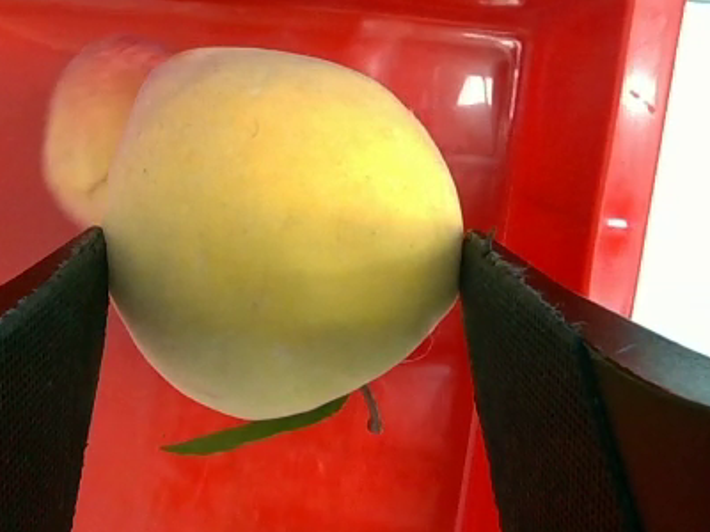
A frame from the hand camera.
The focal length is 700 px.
distance from camera to the peach seen at (279, 203)?
Answer: 0.116 metres.
Order the point at (536, 211) and the point at (382, 309) by distance to the camera: which is closest?
Answer: The point at (382, 309).
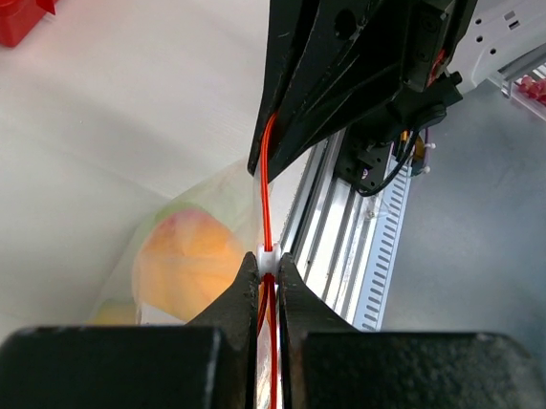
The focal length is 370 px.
distance from camera to the point at (242, 53)?
Answer: 0.494 metres.
Order the point at (67, 139) and the point at (281, 278) by distance to the camera: which is closest?
Answer: The point at (281, 278).
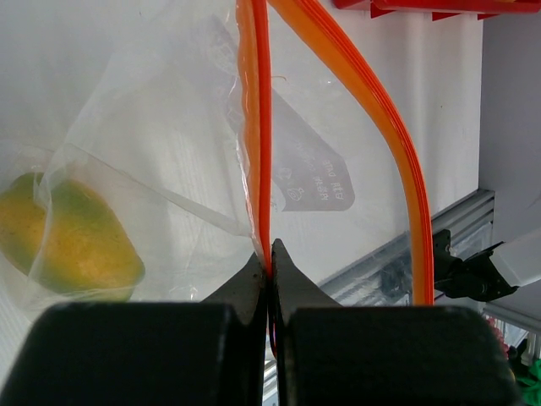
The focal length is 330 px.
distance from camera to the point at (352, 166)?
Answer: 0.449 metres.
Order the point at (36, 81) and the point at (190, 71) by distance to the camera: which is closest?
Answer: The point at (36, 81).
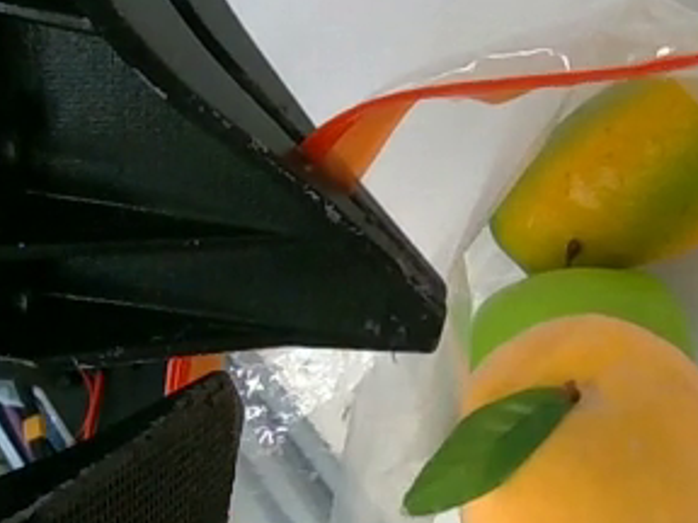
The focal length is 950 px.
distance from camera to the point at (379, 516)?
Answer: 0.417 metres.
Order the point at (224, 240) and the point at (631, 415) by distance to the camera: which is closest?
Answer: The point at (224, 240).
